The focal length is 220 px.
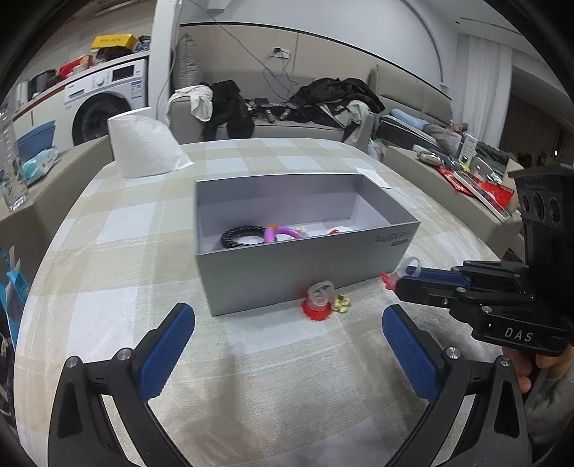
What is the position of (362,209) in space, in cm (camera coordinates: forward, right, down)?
(24.7, 8.9, -4.2)

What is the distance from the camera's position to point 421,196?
0.388 meters

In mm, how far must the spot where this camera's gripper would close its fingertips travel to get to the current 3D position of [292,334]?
37

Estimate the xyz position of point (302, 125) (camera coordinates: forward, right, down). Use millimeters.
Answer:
(1240, 97, -750)

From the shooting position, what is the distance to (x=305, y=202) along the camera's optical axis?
23.6 cm

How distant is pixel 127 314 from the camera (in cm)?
13.9

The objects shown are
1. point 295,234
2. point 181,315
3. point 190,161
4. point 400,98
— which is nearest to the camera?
point 181,315

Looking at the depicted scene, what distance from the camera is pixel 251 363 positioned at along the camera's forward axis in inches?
5.16

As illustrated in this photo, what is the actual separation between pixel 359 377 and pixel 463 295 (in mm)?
89

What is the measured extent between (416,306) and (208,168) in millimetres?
372

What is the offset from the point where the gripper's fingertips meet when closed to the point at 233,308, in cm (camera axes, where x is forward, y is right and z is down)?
(2.4, -3.9, 1.2)

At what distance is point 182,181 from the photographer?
31.4cm

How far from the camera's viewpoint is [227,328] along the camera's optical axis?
0.149 metres

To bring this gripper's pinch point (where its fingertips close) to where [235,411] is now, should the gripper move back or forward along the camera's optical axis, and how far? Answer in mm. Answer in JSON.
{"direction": "back", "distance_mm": 27}

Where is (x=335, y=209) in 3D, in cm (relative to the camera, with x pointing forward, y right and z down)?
(25.6, 5.8, -4.2)

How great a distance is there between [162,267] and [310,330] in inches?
5.58

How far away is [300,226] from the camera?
249 mm

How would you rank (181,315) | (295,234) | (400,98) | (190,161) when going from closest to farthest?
(181,315) < (295,234) < (190,161) < (400,98)

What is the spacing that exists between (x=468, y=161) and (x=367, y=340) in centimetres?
66.8

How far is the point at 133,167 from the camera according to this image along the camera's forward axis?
0.309 m

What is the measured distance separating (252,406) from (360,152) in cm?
62.3

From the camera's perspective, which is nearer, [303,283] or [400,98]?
[303,283]

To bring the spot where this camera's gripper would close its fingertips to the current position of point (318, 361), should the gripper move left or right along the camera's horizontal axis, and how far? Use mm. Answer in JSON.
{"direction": "right", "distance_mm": 22}

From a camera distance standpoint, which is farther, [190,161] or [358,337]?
[190,161]

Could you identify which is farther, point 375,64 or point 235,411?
point 375,64

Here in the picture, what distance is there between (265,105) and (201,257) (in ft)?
4.402

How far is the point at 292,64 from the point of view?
4.771 feet
